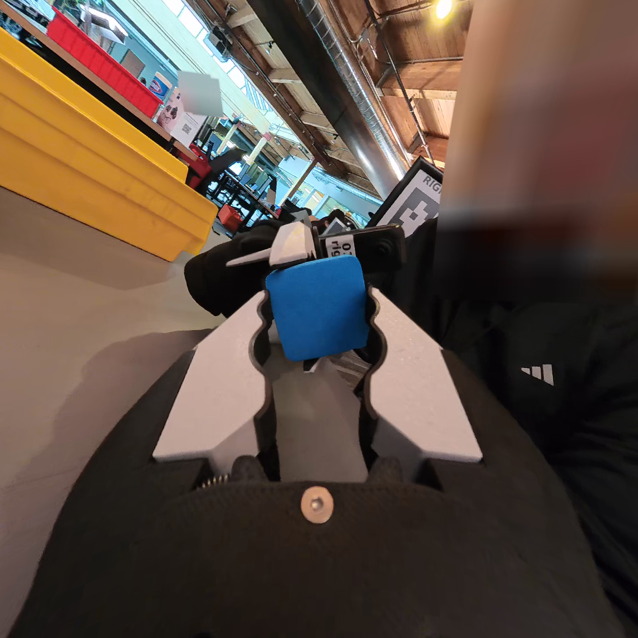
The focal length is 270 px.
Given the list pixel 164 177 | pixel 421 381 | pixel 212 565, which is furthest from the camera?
pixel 164 177

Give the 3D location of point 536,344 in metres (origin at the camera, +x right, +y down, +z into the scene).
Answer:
(0.271, 0.031, 0.333)

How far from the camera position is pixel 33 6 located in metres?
3.86

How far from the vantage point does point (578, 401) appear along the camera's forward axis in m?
0.29

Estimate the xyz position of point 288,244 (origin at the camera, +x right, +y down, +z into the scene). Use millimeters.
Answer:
(-16, -40, 145)

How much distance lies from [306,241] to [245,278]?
6.9 cm

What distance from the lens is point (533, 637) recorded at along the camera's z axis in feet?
0.12

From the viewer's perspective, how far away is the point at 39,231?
238mm

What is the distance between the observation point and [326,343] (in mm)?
139

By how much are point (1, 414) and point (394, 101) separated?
17.909 ft

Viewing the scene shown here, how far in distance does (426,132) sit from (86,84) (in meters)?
4.93

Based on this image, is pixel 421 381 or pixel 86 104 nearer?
pixel 421 381

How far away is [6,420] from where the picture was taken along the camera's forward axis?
122 millimetres

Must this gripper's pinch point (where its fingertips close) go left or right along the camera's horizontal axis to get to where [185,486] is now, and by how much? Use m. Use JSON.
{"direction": "left", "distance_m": 0.028}

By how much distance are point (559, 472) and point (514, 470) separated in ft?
1.04

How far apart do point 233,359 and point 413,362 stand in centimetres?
5.8

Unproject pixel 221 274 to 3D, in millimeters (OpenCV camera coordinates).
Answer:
(-79, -36, 217)

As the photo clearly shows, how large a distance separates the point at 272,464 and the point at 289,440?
3.7cm

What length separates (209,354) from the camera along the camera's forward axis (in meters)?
0.09

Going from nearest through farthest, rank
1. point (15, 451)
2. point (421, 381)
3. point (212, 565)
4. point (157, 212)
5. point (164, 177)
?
point (212, 565) → point (421, 381) → point (15, 451) → point (164, 177) → point (157, 212)

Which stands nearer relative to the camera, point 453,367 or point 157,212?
point 453,367

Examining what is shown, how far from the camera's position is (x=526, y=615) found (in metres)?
0.04

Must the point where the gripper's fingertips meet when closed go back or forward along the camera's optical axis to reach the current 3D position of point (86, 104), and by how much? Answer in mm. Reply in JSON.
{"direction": "forward", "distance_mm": 220}

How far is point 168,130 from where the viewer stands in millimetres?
1448

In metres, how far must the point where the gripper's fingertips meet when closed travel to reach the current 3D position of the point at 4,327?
0.18

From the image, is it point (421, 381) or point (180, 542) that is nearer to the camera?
point (180, 542)

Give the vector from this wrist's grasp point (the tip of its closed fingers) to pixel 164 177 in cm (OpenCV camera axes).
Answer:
(-17.3, -14.2, 14.8)
